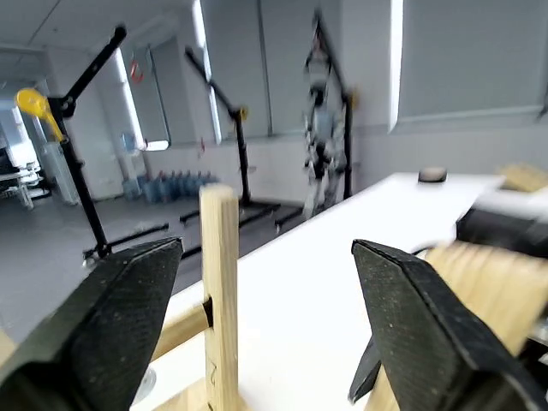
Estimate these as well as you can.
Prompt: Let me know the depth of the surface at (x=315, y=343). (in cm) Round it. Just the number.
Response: 35

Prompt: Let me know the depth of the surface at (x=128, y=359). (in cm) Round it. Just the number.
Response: 7

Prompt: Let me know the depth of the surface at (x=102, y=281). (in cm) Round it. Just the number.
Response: 6

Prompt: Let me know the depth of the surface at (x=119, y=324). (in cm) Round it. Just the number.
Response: 6

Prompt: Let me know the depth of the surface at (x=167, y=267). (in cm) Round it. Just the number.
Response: 9

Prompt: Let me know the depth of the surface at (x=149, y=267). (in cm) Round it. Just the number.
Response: 8

